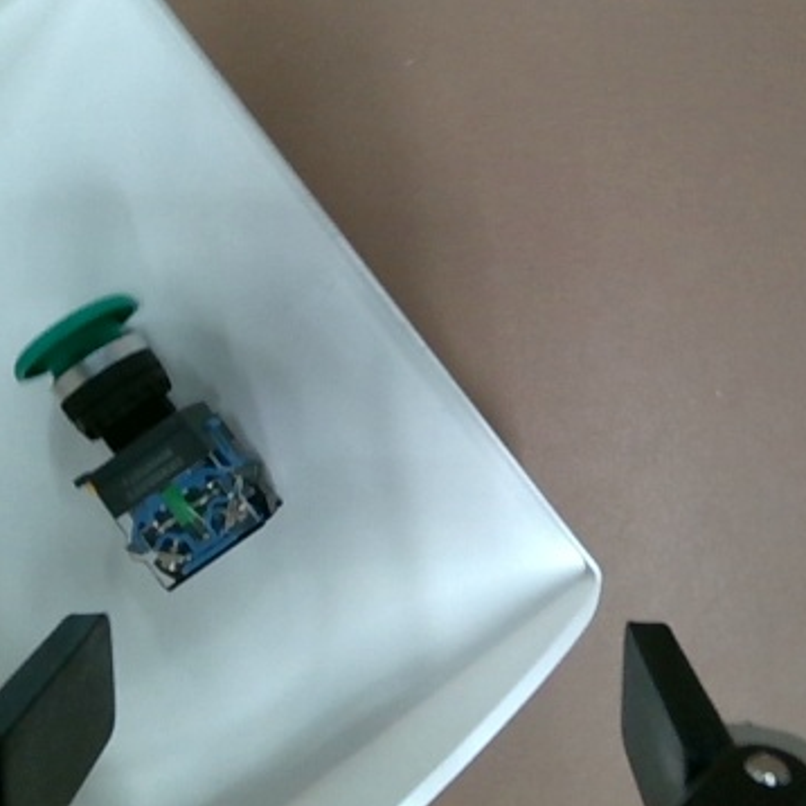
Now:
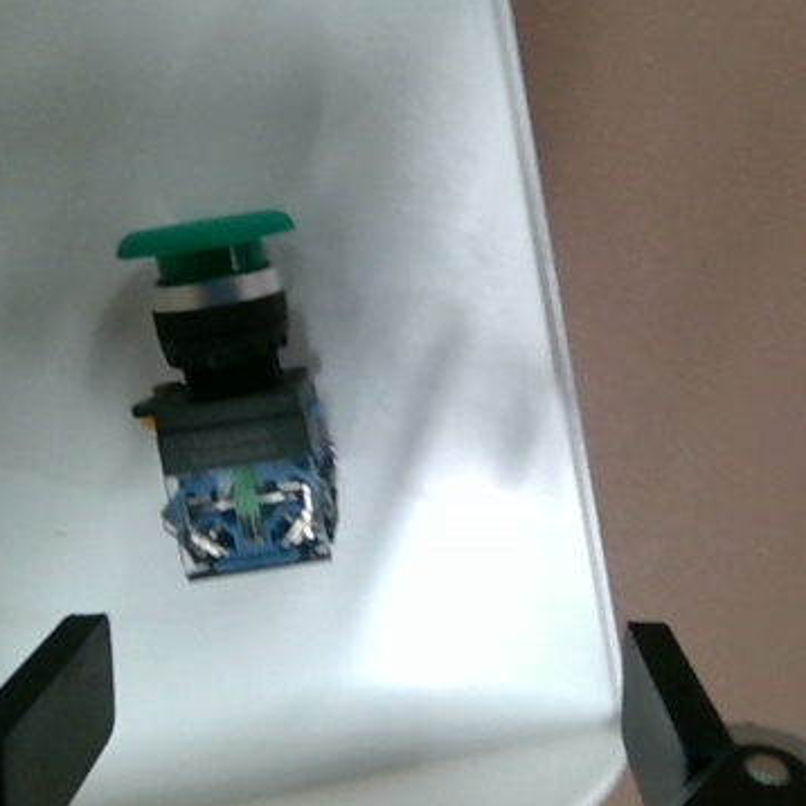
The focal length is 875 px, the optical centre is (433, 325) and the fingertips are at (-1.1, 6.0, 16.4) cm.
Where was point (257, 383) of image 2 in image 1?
[152, 420]
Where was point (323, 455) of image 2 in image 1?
[227, 453]
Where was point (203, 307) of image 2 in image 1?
[85, 381]
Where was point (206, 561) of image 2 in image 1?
[177, 572]
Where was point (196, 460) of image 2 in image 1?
[131, 496]
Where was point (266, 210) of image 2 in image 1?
[106, 296]
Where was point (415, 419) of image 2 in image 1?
[305, 401]
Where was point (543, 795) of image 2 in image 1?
[541, 648]
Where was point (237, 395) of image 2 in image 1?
[139, 434]
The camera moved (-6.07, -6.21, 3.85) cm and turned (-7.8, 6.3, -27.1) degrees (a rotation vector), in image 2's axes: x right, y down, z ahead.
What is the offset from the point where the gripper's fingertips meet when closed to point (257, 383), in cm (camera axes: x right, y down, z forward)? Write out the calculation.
In image 1: (152, 420)
Lens distortion: small
With the camera's turn undone = (152, 420) rotated by (7.8, -6.3, 27.1) degrees = (58, 138)
Disparity in y = 138 − 383 = -245 px
Pixels from centre = 138 − 325 = -187 px
Depth = (focal length × move down − pixels from centre × move ahead) / disparity = (875 × (-6.21) − (-187) × 3.85) / (-245) = (-5433.75 − (-719.95)) / (-245) = -4713.8 / (-245) = 19.2 cm
Right of the camera = (x − centre x) × depth / focal length = (257 − 433) × 19.2 / 875 = -3.9 cm
Down from the camera = (y − centre y) × depth / focal length = (383 − 325) × 19.2 / 875 = 1.3 cm
Offset = (right, down, depth) − fingertips = (-3.9, 1.3, 19.2) − (-1.1, 6.0, 16.4) = (-2.8, -4.7, 2.8) cm
Between the fingers? no
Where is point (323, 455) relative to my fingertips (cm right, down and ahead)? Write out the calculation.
In image 1: (227, 453)
Lens distortion: small
With the camera's turn undone = (227, 453) rotated by (7.8, -6.3, 27.1) degrees = (117, 206)
Disparity in y = 206 − 455 = -249 px
Pixels from centre = 206 − 325 = -119 px
Depth = (focal length × move down − pixels from centre × move ahead) / disparity = (875 × (-6.21) − (-119) × 3.85) / (-249) = (-5433.75 − (-458.15)) / (-249) = -4975.6 / (-249) = 20.0 cm
Right of the camera = (x − centre x) × depth / focal length = (323 − 433) × 20.0 / 875 = -2.5 cm
Down from the camera = (y − centre y) × depth / focal length = (455 − 325) × 20.0 / 875 = 3.0 cm
Offset = (right, down, depth) − fingertips = (-2.5, 3.0, 20.0) − (-1.1, 6.0, 16.4) = (-1.4, -3.0, 3.6) cm
Between the fingers? no
